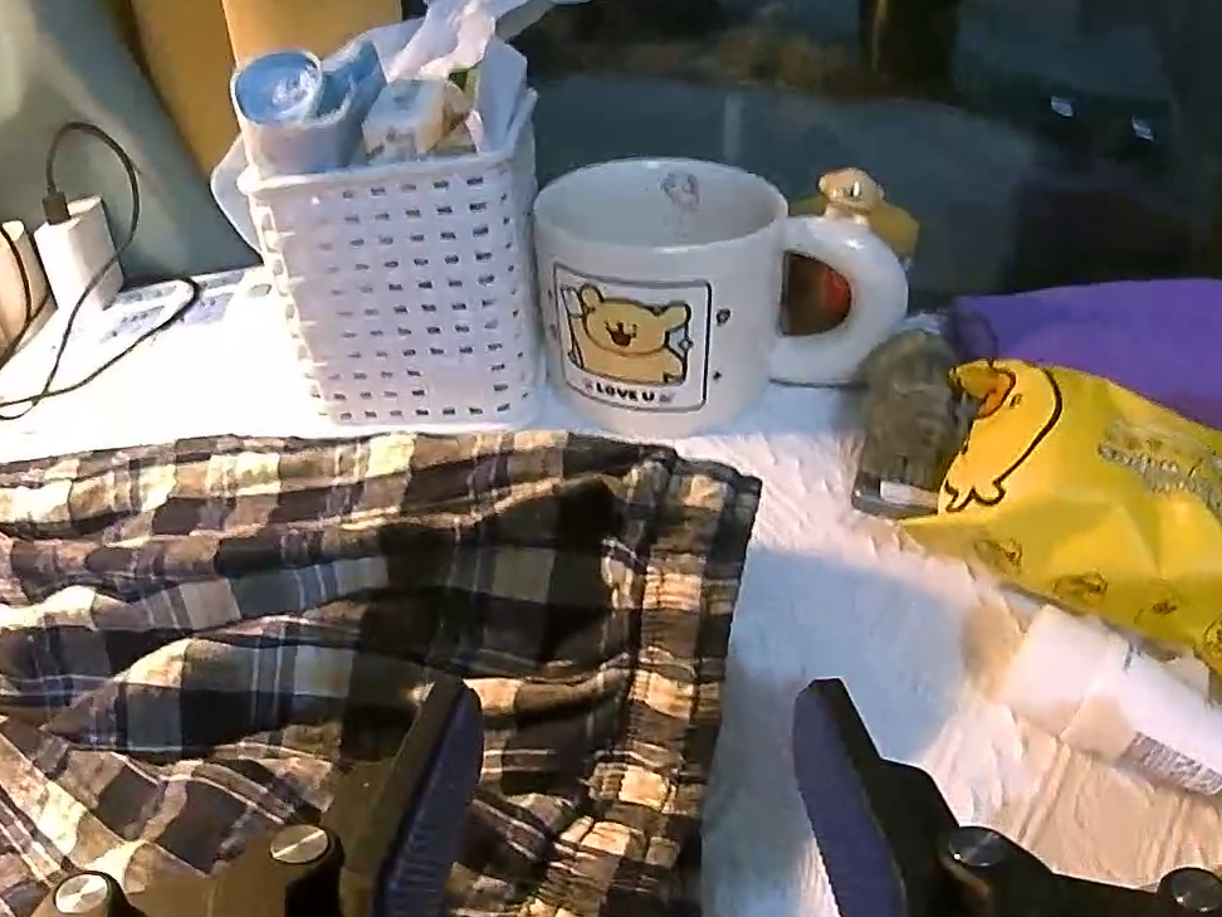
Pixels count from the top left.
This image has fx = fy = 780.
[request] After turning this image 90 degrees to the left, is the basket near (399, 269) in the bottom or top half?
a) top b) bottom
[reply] b
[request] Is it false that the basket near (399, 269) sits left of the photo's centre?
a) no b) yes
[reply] a
